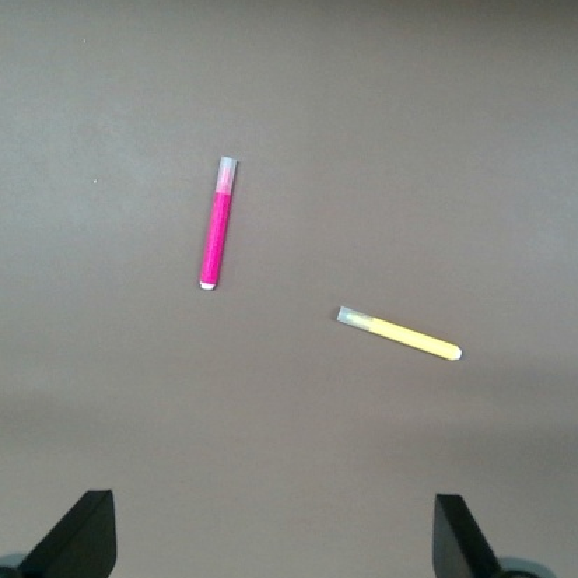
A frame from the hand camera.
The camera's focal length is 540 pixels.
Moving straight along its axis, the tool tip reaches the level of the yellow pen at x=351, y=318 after 16 inches.
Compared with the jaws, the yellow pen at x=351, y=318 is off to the right.
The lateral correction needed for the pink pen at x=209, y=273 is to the left.
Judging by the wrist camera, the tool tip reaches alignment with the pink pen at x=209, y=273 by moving up.
